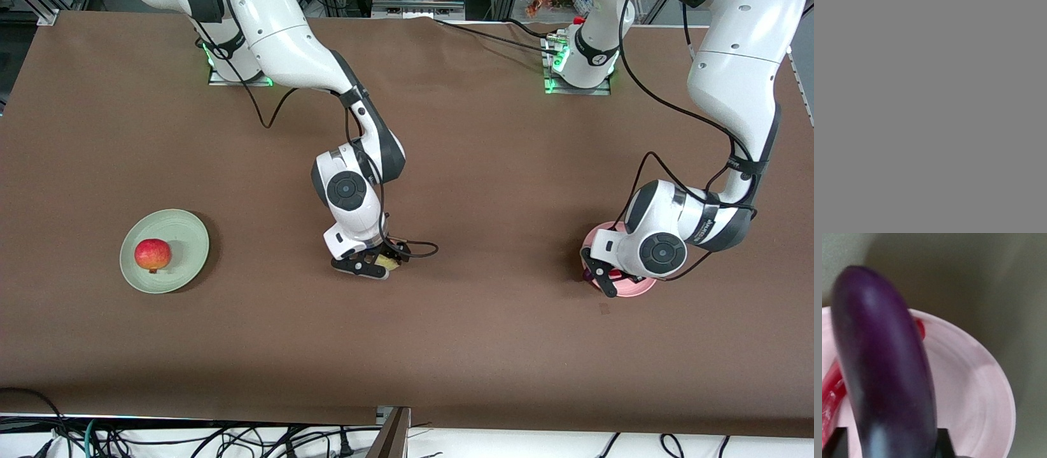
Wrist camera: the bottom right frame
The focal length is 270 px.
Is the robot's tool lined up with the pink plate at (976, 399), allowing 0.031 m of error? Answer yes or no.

no

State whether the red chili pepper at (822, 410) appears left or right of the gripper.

left

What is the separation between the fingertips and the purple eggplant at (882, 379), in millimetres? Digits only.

64

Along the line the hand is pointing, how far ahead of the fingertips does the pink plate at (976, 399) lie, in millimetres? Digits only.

23

